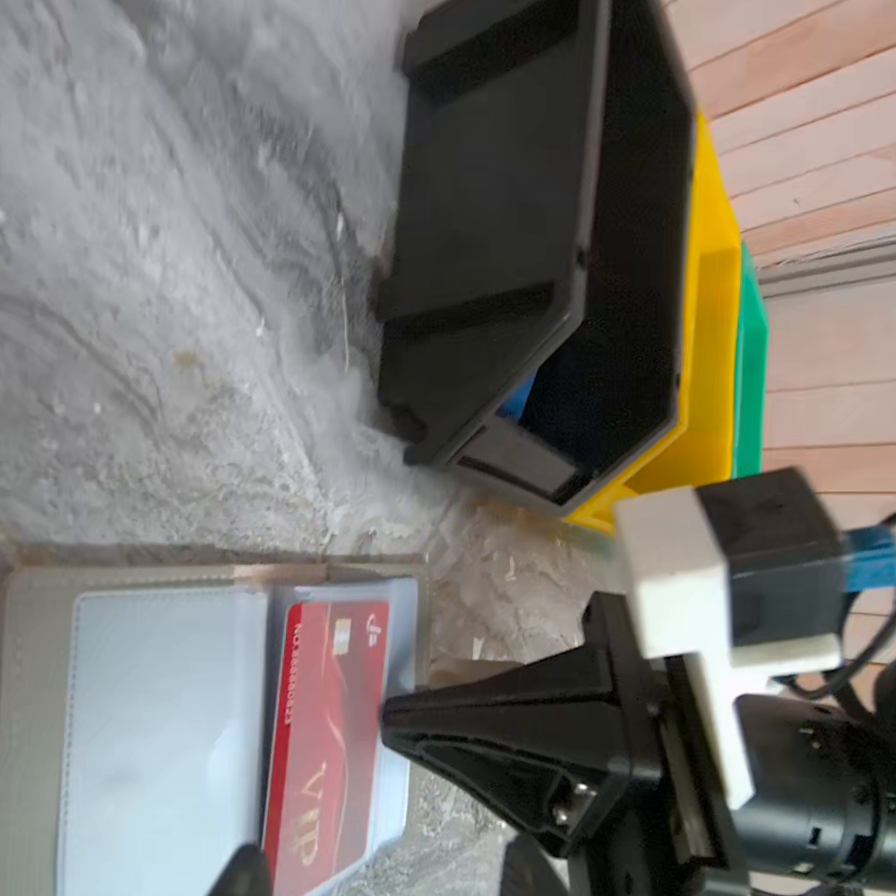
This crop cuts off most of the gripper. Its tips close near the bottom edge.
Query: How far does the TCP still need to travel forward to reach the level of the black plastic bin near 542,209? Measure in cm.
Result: about 14.4 cm
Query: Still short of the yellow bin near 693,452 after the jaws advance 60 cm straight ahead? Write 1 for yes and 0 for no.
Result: 0
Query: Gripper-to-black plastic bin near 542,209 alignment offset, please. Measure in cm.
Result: right by 5.1 cm; up by 8.6 cm
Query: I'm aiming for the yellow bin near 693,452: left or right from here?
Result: right
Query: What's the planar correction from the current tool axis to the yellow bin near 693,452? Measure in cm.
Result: right by 19.0 cm; down by 3.7 cm
